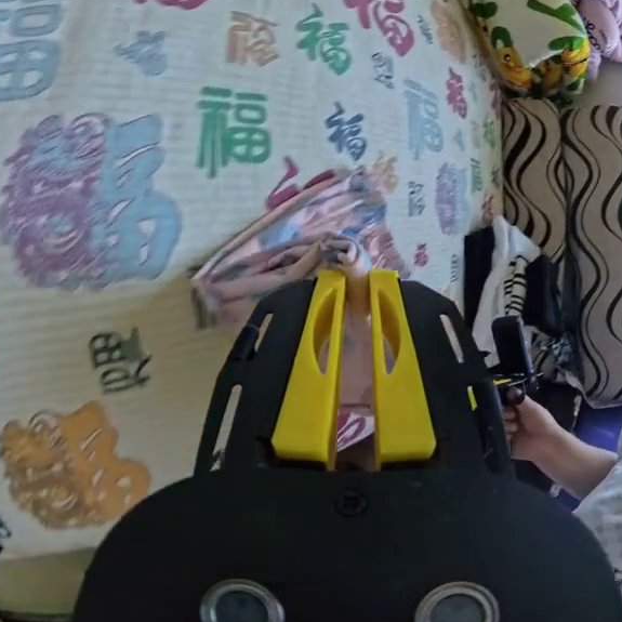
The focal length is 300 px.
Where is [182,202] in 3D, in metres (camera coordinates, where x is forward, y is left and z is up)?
(0.253, 0.119, 0.093)

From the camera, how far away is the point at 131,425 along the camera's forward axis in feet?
0.88

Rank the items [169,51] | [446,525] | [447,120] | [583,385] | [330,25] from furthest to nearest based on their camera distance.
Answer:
[583,385] > [447,120] > [330,25] > [169,51] > [446,525]

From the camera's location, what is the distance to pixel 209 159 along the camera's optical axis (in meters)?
0.26

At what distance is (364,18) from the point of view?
11.88 inches

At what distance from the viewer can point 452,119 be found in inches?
19.04

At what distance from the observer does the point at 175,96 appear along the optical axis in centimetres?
22.0

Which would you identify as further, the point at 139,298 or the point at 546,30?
the point at 546,30

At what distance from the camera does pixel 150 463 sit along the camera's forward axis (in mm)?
283

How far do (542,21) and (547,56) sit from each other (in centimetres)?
9.3

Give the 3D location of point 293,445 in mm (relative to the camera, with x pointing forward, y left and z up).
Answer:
(68, 5, -31)

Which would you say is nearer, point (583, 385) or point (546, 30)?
point (546, 30)

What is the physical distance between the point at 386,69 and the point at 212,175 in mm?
321

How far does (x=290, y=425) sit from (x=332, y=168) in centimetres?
33.0

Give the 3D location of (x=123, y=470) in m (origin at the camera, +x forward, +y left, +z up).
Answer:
(0.265, 0.197, -0.169)

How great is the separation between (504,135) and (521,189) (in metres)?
0.17

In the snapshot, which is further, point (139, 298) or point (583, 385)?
point (583, 385)

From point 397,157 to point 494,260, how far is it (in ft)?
1.20

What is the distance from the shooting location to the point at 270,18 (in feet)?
0.78

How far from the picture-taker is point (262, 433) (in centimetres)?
7.1

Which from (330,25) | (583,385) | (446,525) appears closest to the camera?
(446,525)

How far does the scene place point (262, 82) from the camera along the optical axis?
0.853 feet

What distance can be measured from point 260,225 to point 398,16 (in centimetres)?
44.8
